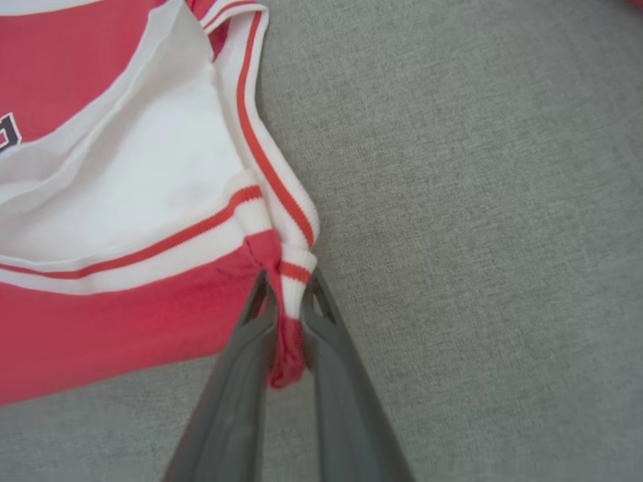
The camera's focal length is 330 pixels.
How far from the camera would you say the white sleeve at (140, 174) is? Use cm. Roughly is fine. 15 cm
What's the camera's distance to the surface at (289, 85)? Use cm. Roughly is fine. 16 cm
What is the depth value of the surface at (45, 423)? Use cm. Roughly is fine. 14 cm
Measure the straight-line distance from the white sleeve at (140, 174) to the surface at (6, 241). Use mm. 81 mm
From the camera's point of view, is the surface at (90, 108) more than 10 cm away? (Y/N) Y
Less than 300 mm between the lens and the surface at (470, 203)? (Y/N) Y
